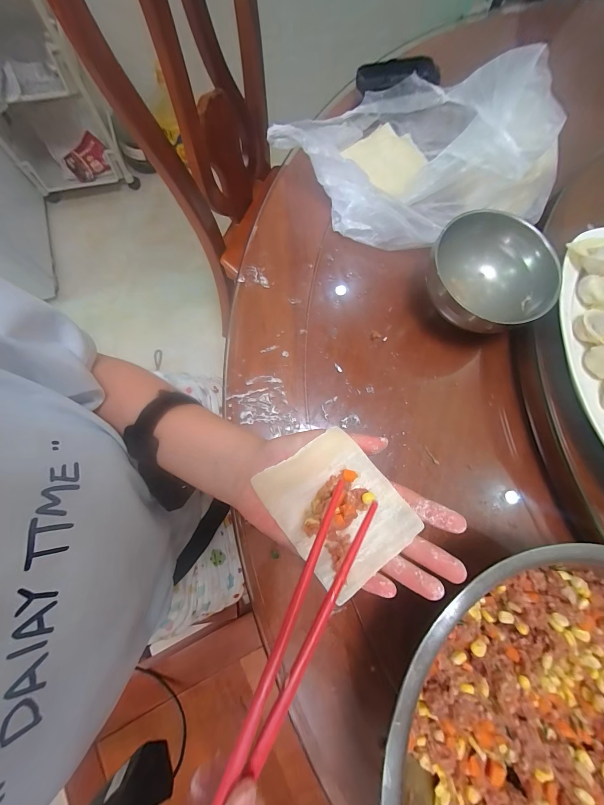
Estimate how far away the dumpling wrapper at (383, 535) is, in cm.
19.9
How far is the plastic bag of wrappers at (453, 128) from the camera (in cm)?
31.0
